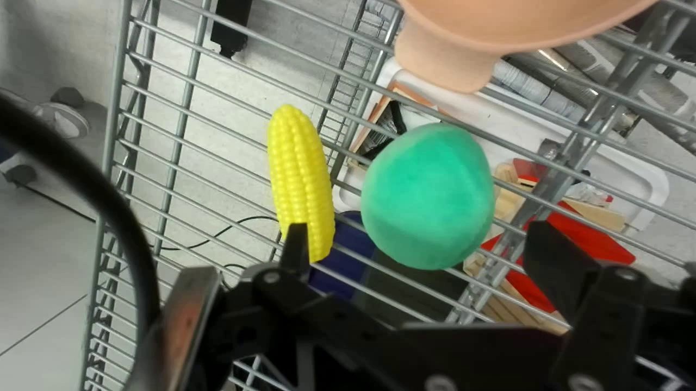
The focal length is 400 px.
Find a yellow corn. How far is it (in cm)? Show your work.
Position in the image: (300, 180)
Endpoints: (270, 187), (330, 179)
Size in the image = sqrt((330 - 270)**2 + (187 - 179)**2) = 61 px
Actual size ~ 3.3 cm
Depth = focal length * actual size / size in the image = 400 * 3.3 / 61 = 21.6 cm
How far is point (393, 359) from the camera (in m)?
0.079
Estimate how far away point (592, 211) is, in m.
0.553
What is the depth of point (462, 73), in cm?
17.3
